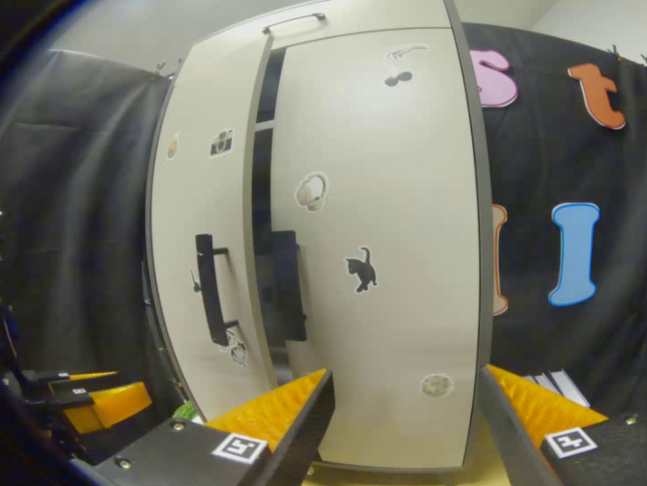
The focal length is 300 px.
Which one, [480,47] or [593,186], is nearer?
[593,186]

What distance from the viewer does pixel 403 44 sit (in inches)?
12.30

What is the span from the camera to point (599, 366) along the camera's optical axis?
0.483 metres

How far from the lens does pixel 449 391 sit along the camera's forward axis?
0.992 feet

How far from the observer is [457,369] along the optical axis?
29.8 cm

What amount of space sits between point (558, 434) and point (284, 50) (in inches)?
22.58

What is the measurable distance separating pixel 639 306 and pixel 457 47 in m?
0.897

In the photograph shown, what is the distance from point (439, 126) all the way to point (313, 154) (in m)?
0.165

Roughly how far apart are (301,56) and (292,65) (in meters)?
0.022

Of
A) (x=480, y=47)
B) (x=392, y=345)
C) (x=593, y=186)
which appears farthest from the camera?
(x=480, y=47)

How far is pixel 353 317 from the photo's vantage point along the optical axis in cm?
34.6

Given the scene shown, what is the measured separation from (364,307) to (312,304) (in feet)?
0.226

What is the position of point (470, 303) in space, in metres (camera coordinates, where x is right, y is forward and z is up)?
(0.166, 0.291, -0.080)

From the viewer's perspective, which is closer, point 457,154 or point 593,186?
point 457,154

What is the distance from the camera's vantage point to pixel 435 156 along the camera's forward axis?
0.999 feet

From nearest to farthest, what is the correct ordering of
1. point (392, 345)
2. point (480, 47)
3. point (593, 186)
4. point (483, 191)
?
point (483, 191)
point (392, 345)
point (593, 186)
point (480, 47)

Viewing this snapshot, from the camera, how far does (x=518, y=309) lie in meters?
0.592

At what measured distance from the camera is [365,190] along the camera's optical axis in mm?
336

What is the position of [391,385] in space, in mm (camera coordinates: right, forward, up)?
(79, 332, -214)

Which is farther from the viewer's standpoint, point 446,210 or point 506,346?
point 506,346

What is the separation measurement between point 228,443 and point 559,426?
0.117m

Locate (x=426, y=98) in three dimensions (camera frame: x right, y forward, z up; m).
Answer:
(0.117, 0.306, 0.211)

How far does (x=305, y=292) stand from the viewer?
0.369 m
